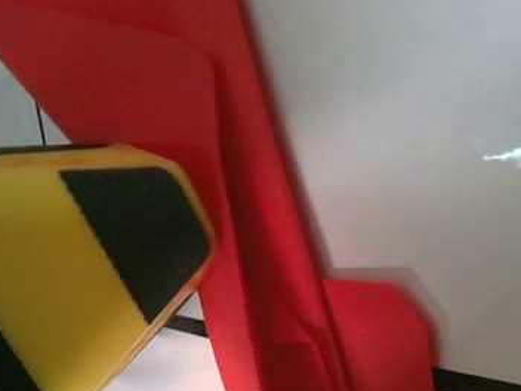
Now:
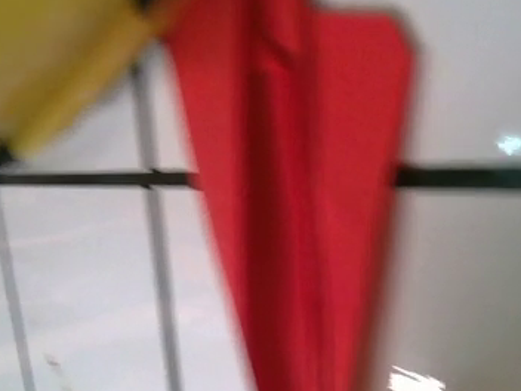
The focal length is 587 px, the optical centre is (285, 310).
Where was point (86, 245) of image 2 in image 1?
[161, 386]
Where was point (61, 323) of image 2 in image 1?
out of view
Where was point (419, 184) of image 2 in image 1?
out of view
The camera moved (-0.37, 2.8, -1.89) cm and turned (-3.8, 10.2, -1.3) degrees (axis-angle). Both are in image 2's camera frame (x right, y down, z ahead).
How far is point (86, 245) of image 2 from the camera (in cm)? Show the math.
In image 1: (161, 386)
Lens distortion: small
Without the rotation = (161, 386) rotated by (3.8, -10.2, 1.3) degrees = (46, 346)
Disparity in y = 346 - 245 = 101 px
Pixels from centre = 346 - 310 = 36 px
Depth = (focal length * move down - pixels from centre * move ahead) / disparity = (587 * 2.8 - 36 * (-1.89)) / 101 = (1643.6 - (-68.04)) / 101 = 1711.64 / 101 = 16.9 cm
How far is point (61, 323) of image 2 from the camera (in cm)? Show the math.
In image 1: out of view, so can't triangulate
Depth by eye ≈ 19.4 cm
